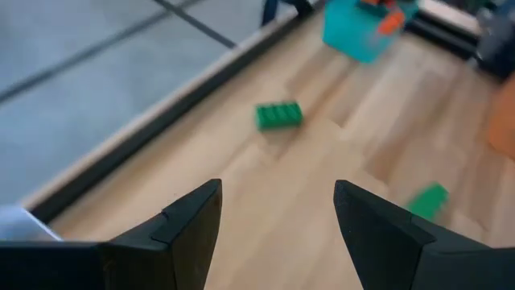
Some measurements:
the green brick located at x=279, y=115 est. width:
0.035 m.
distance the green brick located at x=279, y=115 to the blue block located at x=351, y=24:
0.226 m.
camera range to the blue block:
0.447 m.
